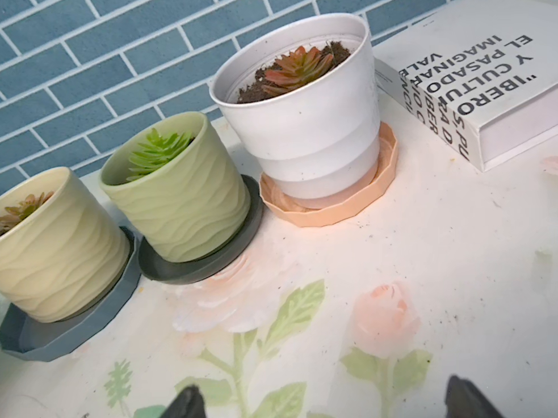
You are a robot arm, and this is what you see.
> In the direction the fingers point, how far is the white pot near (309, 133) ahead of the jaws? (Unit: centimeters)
20.0 centimeters
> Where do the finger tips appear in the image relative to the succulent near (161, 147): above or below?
Below
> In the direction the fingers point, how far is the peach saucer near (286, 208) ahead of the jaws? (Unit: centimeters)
25.1 centimeters
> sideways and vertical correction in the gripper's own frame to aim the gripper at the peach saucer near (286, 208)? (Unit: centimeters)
Left 3.1 centimeters and down 9.7 centimeters
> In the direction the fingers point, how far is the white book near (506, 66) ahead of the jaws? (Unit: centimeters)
28.4 centimeters
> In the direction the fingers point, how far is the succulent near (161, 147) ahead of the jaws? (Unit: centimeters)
25.2 centimeters
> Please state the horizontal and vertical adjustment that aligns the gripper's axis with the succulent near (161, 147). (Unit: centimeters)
Left 14.0 centimeters and down 3.9 centimeters
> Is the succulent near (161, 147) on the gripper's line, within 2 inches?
No
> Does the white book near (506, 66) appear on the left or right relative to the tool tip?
Right
